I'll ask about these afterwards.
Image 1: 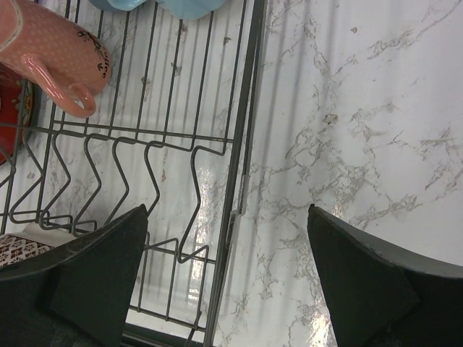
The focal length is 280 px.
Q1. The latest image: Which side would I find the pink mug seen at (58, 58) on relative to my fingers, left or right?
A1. left

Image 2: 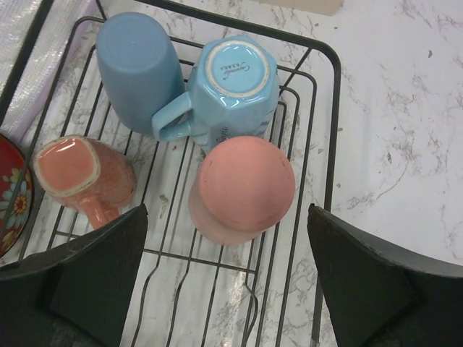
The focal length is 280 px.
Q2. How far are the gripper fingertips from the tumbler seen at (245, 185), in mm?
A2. 29 millimeters

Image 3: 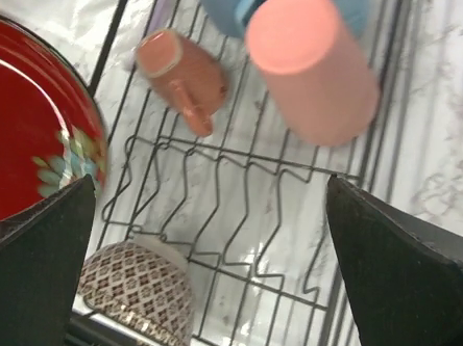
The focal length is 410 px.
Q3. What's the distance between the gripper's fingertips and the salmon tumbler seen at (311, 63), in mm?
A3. 128 millimeters

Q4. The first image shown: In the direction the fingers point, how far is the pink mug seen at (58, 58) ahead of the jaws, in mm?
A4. 140 millimeters

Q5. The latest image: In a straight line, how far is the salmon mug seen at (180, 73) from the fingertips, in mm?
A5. 210 millimeters

